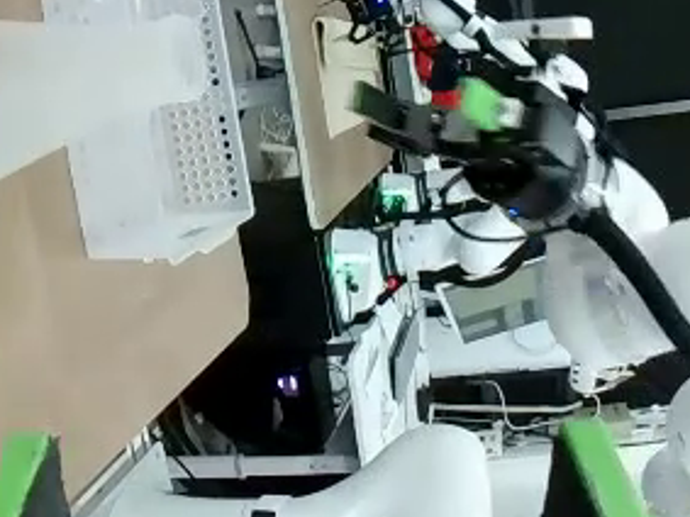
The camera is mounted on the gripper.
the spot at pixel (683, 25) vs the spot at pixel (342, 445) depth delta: 2.21 m.
